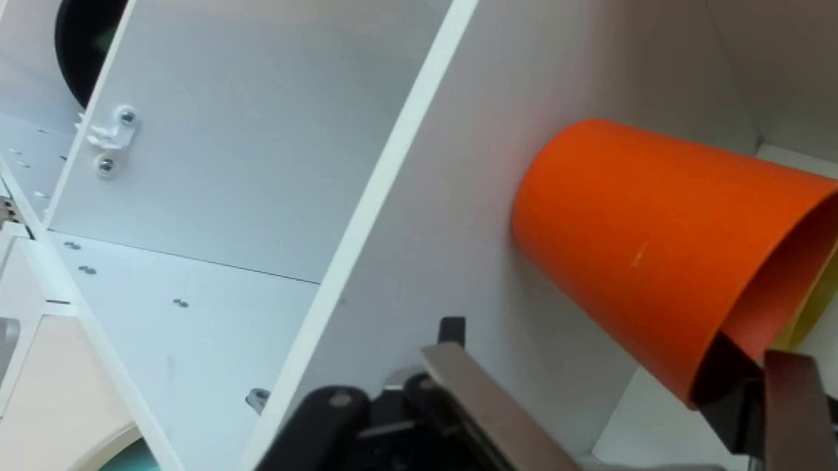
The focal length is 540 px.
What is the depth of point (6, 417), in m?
0.256
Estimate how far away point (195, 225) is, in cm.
37.6
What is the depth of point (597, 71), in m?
0.196
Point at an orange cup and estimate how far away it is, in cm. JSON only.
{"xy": [679, 232], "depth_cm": 14.4}
